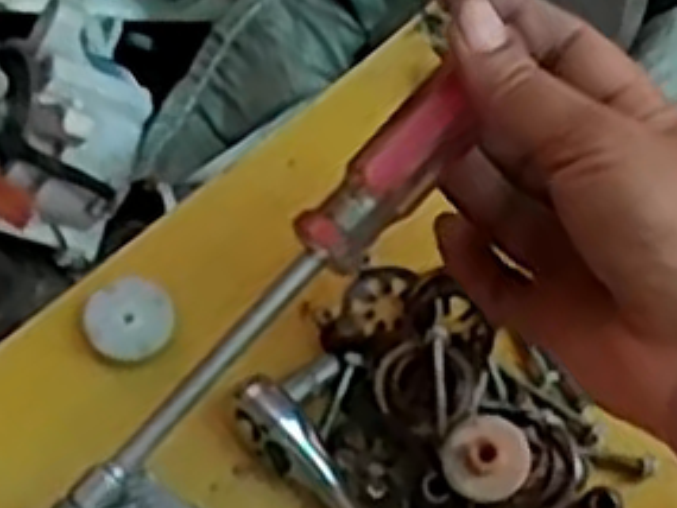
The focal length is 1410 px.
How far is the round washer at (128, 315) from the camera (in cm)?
47.9
